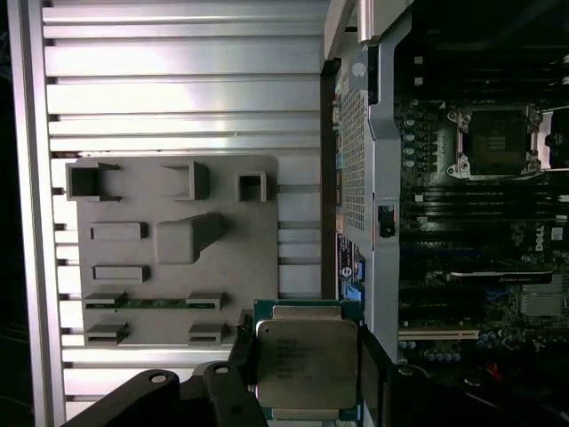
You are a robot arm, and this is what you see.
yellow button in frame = Nope
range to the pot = No pot in this image
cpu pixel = (x=307, y=359)
